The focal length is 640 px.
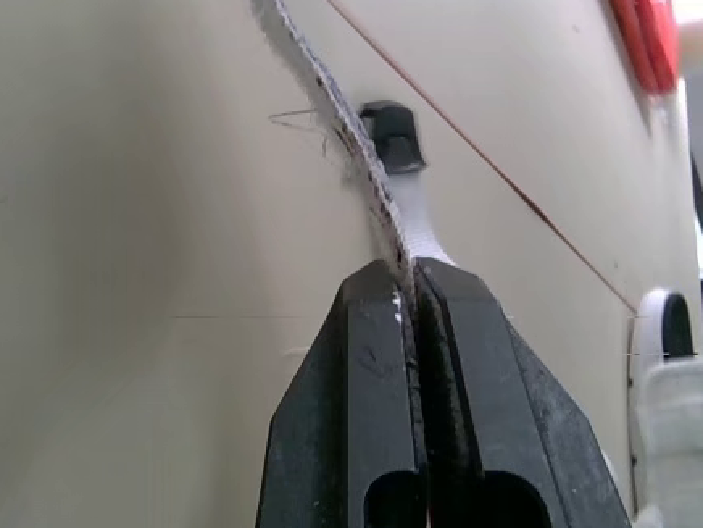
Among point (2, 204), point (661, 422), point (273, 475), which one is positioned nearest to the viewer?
point (273, 475)

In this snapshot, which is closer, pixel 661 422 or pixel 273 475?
pixel 273 475

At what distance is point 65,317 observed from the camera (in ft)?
0.30

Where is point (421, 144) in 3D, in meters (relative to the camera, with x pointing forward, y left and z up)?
(0.185, -0.020, 0.035)

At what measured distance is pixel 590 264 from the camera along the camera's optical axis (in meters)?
0.30

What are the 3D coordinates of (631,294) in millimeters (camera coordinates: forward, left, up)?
(352, -155, -17)

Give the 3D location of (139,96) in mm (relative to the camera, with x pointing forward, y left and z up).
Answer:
(108, 37, 29)

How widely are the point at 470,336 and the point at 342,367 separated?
1.5 centimetres

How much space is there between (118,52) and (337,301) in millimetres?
62

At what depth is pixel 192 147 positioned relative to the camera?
0.11 meters

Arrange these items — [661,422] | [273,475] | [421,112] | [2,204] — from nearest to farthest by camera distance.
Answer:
1. [273,475]
2. [2,204]
3. [421,112]
4. [661,422]

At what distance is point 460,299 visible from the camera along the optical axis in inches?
3.08

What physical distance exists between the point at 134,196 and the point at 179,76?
2.5cm

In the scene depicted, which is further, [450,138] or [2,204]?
[450,138]

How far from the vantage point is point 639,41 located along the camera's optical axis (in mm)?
443

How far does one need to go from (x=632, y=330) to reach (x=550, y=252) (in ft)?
0.40

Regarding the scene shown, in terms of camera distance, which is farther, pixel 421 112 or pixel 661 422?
pixel 661 422

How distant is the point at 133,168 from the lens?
10.5cm

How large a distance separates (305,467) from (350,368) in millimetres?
12

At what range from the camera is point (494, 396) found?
67 millimetres

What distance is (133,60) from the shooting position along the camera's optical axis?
10.9 cm

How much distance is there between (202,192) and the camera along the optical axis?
0.373 feet
